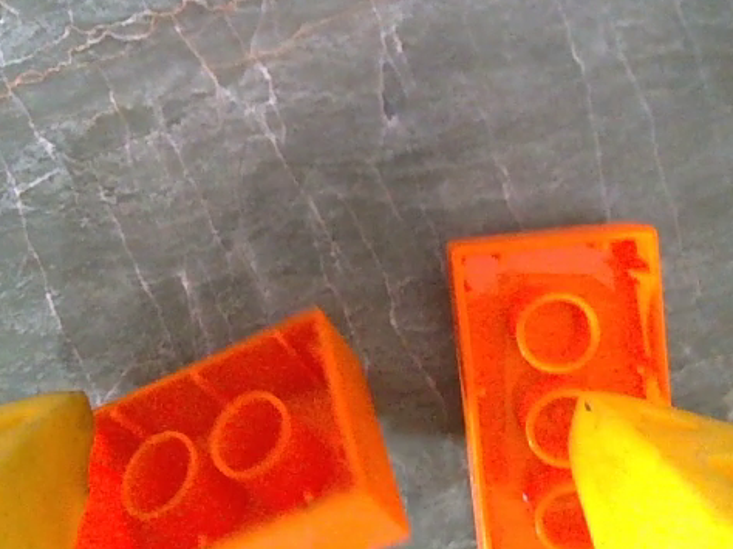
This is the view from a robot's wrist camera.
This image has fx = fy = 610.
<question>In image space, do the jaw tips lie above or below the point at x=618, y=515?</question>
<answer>above</answer>
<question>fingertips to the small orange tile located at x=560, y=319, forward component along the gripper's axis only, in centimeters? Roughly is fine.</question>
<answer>1</answer>
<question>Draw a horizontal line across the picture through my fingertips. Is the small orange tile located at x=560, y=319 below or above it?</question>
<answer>above</answer>
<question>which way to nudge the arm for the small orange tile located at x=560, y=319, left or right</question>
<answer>right</answer>
